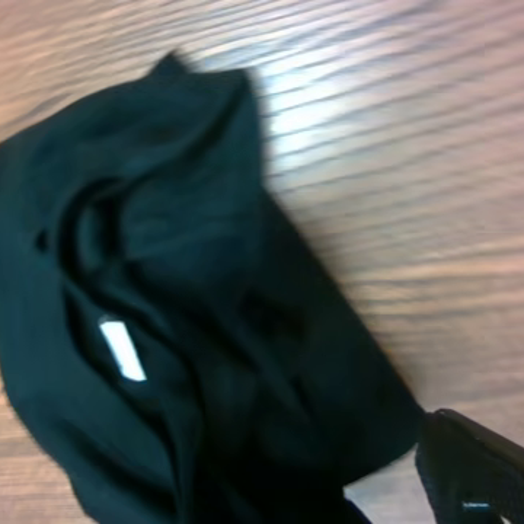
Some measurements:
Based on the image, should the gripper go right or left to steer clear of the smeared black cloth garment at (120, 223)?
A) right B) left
A

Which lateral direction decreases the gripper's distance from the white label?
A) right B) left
B

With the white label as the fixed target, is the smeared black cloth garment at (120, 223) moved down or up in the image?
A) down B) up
A

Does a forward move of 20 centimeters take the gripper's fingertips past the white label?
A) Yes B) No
A

